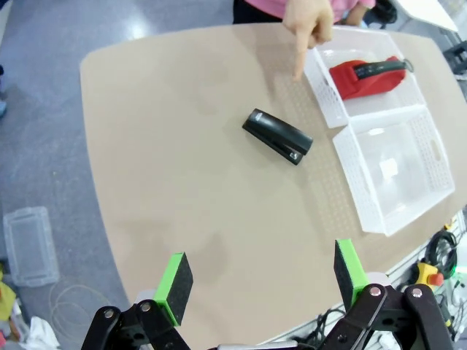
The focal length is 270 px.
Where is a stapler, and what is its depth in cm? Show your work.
Location: (277, 135)
Edges: (249, 115), (306, 153)
Size in pixels = sqrt((306 - 249)^2 + (153 - 115)^2) = 69 px
Real size: about 11.1 cm
Depth = focal length * real size / size in pixels = 270 * 11.1 / 69 = 43.4 cm
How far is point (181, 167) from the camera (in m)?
0.420
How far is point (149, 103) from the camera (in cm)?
42.9
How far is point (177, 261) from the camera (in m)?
0.129
